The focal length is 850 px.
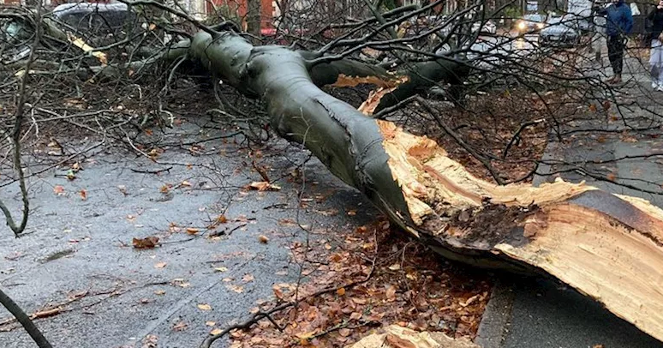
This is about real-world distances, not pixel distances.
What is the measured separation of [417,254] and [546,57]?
519 centimetres

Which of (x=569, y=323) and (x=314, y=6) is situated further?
(x=314, y=6)

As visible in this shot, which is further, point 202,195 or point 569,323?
point 202,195

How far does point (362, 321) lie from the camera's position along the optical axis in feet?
15.3

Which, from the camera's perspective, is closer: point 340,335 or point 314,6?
point 340,335

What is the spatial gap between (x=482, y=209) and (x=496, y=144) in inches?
177

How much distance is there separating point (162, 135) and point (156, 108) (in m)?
0.60

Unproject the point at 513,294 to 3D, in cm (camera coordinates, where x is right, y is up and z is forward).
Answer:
(106, -70, 489)

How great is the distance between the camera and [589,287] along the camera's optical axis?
416 centimetres

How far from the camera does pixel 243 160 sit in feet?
31.7

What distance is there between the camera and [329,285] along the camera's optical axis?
5.34 meters

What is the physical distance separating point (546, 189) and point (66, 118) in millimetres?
5408

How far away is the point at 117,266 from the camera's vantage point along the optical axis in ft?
19.1

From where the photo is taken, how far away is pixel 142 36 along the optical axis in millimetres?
11201

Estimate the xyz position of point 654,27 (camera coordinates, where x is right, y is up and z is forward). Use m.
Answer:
(5.92, 2.70, 15.35)

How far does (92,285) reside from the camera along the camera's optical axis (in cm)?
543

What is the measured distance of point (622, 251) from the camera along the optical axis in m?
4.22

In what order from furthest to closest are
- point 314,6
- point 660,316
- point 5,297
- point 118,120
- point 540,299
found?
point 314,6
point 118,120
point 540,299
point 660,316
point 5,297

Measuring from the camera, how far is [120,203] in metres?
7.73

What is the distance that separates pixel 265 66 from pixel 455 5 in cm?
619

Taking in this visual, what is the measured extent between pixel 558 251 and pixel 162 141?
7025 mm

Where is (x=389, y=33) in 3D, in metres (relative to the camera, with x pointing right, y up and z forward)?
(0.66, 1.59, 9.77)

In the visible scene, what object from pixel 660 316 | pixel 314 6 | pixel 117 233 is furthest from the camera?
pixel 314 6
